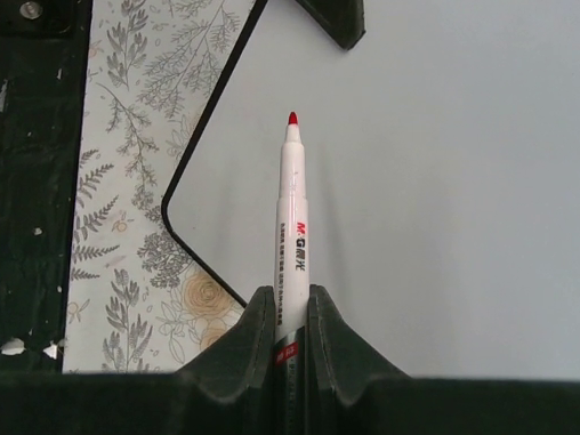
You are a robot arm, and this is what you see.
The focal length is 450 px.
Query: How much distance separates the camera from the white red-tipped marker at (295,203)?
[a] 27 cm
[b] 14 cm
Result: b
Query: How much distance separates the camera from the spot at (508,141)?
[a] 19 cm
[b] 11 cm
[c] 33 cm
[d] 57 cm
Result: a
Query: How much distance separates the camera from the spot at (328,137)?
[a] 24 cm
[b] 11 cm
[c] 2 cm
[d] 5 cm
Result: a
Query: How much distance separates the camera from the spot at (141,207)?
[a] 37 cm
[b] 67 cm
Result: a
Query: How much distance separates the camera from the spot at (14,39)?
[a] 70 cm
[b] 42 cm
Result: b
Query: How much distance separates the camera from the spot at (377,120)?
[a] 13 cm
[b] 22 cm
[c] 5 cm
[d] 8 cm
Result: b
